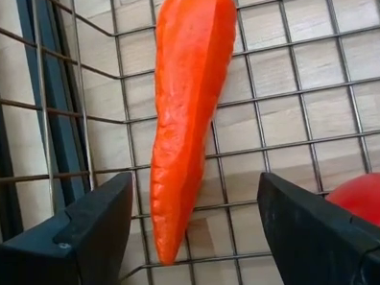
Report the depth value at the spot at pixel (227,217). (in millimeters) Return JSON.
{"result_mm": 182}
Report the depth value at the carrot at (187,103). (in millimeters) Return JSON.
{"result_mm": 139}
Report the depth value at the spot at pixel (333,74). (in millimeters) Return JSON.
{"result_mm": 183}
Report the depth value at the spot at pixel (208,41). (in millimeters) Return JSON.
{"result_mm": 137}
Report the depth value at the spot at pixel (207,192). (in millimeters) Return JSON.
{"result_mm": 184}
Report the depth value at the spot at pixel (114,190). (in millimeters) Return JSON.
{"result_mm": 87}
